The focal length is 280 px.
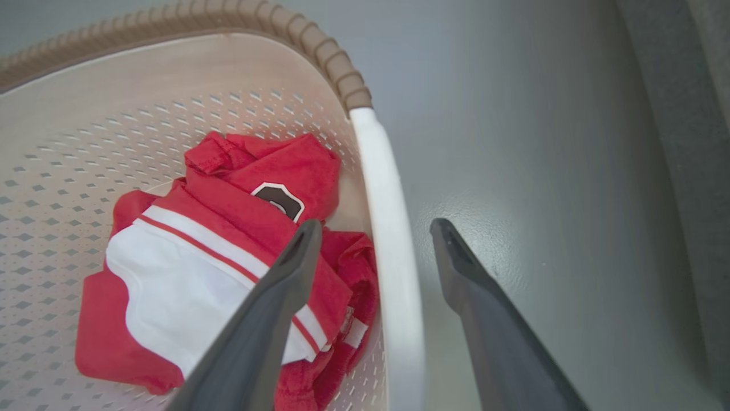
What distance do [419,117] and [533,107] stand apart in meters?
0.087

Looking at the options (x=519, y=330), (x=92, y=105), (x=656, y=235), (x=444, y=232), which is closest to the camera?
(x=519, y=330)

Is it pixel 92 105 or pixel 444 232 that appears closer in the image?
pixel 444 232

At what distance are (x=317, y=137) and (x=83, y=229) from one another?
188 mm

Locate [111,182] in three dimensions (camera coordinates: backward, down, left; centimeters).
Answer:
(-20.2, -1.6, 18.7)

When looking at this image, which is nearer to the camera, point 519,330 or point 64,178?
point 519,330

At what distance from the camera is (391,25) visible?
0.242 m

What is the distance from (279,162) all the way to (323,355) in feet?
0.391

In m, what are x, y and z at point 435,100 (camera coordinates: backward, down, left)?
(-0.229, -0.085, -0.059)

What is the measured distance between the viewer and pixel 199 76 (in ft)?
0.485

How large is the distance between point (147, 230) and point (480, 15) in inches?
11.47

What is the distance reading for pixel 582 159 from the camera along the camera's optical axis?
0.203 m

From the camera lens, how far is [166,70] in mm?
139

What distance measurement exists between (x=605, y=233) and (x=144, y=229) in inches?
12.05

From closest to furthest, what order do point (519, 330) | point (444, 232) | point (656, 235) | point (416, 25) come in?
point (519, 330)
point (444, 232)
point (656, 235)
point (416, 25)

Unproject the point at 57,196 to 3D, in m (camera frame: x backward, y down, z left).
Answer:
(-0.181, -0.006, 0.209)

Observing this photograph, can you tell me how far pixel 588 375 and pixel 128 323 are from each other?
304mm

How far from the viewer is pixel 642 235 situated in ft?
0.620

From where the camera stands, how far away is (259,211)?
0.164 metres

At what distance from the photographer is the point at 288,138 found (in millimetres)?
181

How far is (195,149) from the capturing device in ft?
0.588

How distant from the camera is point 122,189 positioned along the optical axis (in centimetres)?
21.0

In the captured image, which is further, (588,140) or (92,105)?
(588,140)
